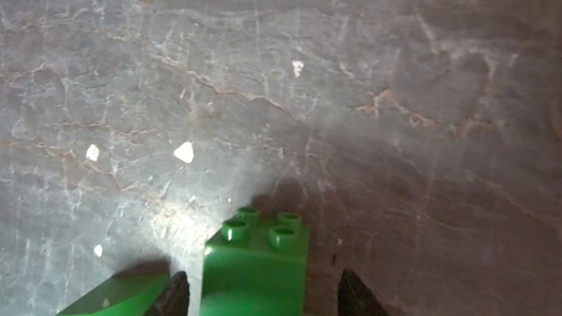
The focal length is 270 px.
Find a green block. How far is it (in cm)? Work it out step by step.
Pixel: (258, 249)
Endpoints: (202, 292), (303, 300)
Size in the image = √((303 − 202)² + (300 − 292)²) = 101 px
Actual size ≈ 3.1 cm
Depth = focal length × actual size / size in the image = 270 × 3.1 / 101 = 8.3 cm
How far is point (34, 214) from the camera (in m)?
0.14
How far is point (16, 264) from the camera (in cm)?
14.2
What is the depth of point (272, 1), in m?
0.11
